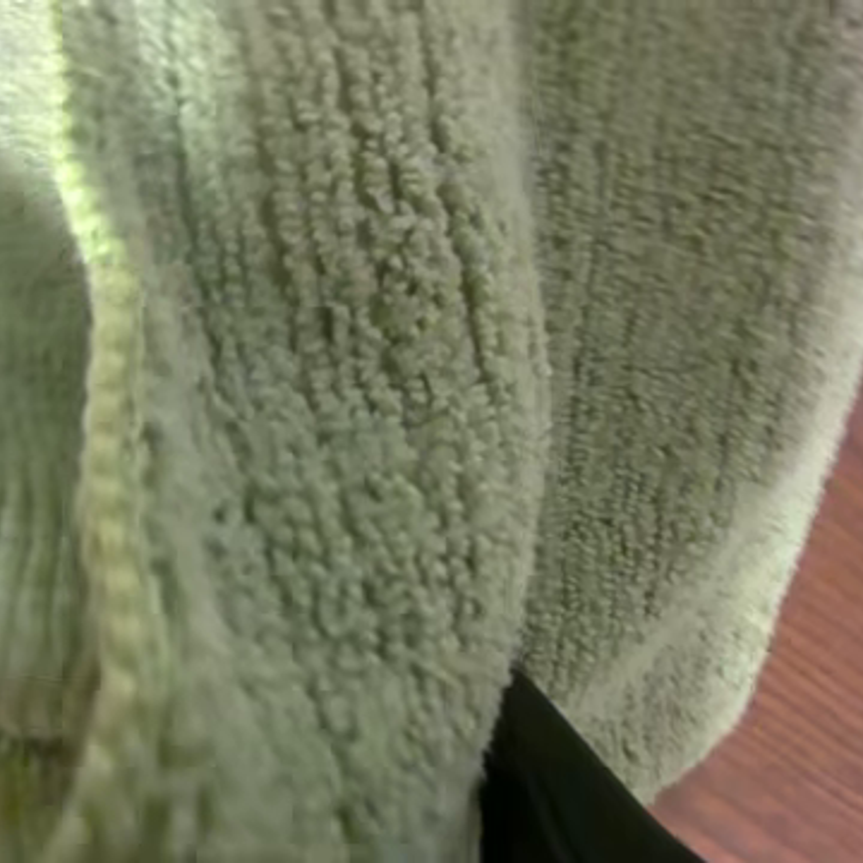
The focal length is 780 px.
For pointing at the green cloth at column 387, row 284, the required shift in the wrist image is up.
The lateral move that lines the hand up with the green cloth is 2 mm to the right.
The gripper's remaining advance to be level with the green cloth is 8 mm.
